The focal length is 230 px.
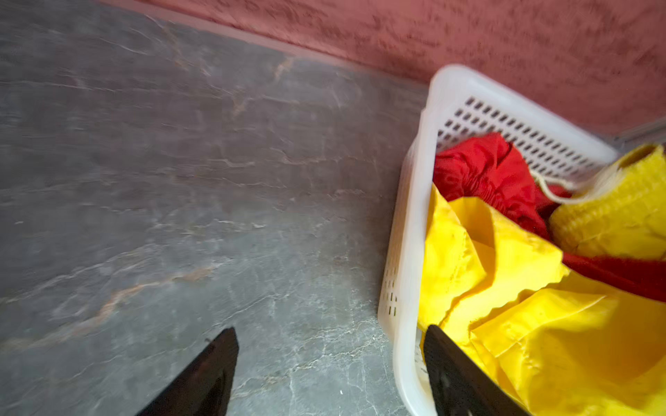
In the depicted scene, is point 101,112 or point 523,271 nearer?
point 523,271

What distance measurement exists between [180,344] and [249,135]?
19.2 cm

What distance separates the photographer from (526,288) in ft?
0.556

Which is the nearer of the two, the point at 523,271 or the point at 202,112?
the point at 523,271

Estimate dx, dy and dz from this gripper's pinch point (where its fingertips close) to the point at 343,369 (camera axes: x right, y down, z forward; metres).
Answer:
(0.013, 0.095, 0.130)

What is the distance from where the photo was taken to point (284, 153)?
260 mm

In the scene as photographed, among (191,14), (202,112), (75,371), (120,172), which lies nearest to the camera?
(75,371)

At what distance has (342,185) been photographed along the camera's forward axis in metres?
0.271

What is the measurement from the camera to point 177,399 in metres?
0.062

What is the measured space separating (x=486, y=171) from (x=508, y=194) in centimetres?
3.9

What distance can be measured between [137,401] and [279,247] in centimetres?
15.0

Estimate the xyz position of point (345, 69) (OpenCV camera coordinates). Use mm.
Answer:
(20, -172, 313)

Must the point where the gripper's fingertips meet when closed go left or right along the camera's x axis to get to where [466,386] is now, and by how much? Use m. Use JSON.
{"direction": "right", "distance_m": 0.039}

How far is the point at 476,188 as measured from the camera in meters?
0.262

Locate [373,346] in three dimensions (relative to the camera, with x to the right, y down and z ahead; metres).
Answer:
(0.043, 0.133, 0.237)

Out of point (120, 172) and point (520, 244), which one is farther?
point (120, 172)

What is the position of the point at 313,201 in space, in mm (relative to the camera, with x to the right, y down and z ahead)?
(-19, -5, 256)

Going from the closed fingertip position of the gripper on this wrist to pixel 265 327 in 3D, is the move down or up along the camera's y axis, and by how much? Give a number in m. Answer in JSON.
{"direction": "down", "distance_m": 0.052}

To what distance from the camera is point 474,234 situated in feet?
0.541

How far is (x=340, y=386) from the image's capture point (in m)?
0.220

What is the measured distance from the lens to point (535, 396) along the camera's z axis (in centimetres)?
14.4

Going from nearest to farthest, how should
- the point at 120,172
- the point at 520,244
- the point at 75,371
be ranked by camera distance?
the point at 520,244 → the point at 75,371 → the point at 120,172

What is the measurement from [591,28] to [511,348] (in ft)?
1.244

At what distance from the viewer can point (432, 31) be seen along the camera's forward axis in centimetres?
29.7

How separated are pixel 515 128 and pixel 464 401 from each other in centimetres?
26.8

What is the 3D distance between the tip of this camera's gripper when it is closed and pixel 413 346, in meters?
0.077

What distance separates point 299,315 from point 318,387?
0.061 metres
